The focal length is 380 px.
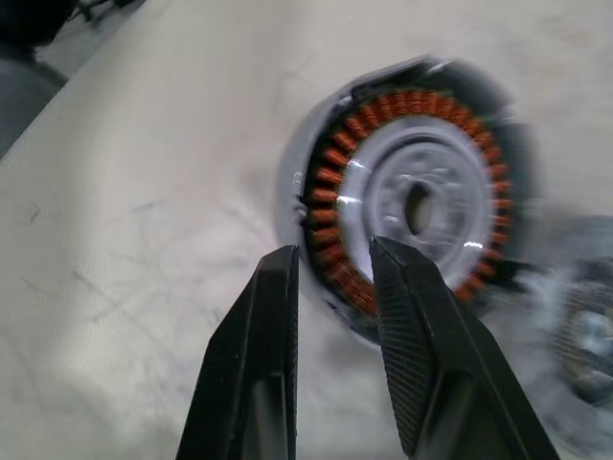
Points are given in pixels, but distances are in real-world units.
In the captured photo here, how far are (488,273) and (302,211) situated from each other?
70mm

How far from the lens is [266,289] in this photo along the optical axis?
0.074 metres

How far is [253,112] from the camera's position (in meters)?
0.149

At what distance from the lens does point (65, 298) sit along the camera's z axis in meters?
0.141

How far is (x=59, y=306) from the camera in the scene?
141mm

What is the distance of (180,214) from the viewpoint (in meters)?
0.149

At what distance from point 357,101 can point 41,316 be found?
13.9 centimetres

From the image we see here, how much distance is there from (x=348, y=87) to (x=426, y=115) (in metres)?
0.029

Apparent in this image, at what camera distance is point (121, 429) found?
14.3cm

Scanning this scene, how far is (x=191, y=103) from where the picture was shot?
148 millimetres

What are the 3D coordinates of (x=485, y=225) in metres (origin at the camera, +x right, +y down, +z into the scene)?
(0.065, -0.002, 0.133)

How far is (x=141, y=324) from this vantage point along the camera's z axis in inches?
5.80

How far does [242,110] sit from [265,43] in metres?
0.030

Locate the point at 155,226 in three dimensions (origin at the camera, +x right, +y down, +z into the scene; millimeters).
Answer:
(-57, -1, 149)

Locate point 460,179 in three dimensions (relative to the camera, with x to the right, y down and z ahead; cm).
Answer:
(5.6, -1.8, 13.2)

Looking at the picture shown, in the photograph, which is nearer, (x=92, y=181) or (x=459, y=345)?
(x=459, y=345)

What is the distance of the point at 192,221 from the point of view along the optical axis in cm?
14.9

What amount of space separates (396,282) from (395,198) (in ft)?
0.178

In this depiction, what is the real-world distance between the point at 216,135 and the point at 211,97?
16mm

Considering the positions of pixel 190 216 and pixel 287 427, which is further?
pixel 190 216

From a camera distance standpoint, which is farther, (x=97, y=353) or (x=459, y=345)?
(x=97, y=353)
